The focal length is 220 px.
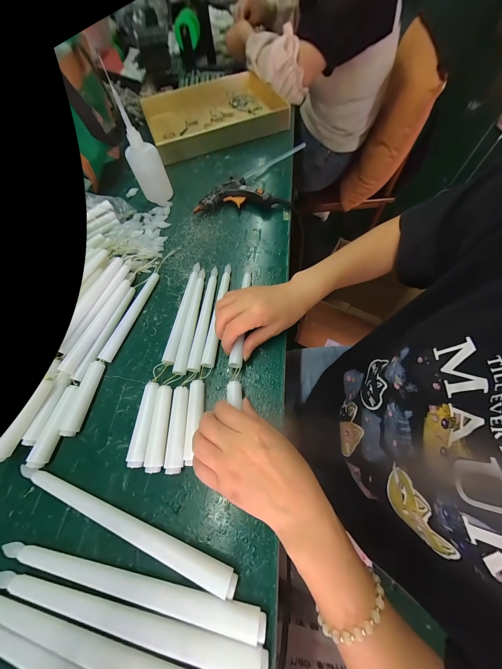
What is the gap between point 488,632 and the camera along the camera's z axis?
16.0 cm

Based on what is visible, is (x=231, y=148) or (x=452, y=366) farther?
(x=231, y=148)

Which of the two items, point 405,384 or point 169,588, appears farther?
point 405,384

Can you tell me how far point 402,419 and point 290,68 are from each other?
75.8cm

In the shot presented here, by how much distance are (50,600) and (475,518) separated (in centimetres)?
35.3

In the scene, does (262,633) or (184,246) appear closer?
(262,633)

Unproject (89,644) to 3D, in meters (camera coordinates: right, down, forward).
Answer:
(-0.131, 0.251, 0.180)

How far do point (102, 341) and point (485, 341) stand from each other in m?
0.403

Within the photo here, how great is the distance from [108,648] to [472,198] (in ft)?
1.644

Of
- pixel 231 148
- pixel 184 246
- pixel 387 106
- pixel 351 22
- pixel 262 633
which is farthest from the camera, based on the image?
pixel 387 106

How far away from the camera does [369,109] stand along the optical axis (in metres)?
0.761

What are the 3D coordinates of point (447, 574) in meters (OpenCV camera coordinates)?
(0.174, 0.212, 0.196)

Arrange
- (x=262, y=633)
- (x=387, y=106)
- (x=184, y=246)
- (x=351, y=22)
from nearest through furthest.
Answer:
1. (x=262, y=633)
2. (x=184, y=246)
3. (x=351, y=22)
4. (x=387, y=106)

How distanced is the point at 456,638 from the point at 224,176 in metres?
0.686

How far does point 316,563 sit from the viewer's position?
171 mm

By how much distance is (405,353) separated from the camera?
0.842 ft

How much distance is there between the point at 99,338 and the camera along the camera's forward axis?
0.297 meters

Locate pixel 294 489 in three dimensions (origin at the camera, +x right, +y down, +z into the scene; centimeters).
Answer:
(3.6, 12.9, 18.4)

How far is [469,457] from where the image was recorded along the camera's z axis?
16.7 cm

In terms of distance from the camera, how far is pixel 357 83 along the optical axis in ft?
2.090

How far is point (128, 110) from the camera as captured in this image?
21.69 inches

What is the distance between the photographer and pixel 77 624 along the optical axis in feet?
0.611

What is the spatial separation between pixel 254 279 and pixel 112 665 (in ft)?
1.316
